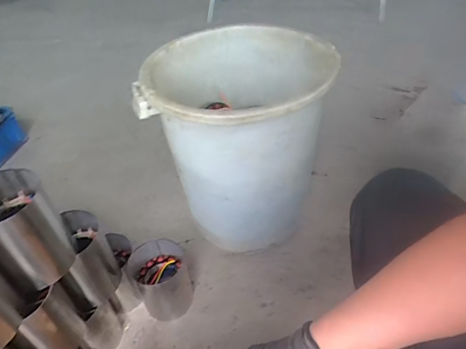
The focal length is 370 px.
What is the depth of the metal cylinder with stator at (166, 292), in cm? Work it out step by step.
Edge pixels: (149, 240), (169, 320)
Real size: about 20.0 cm
Size in the image = sqrt((169 - 149)^2 + (320 - 240)^2) = 82 px
Distance = focal length * real size / size in the image = 370 * 20.0 / 82 = 90.2 cm
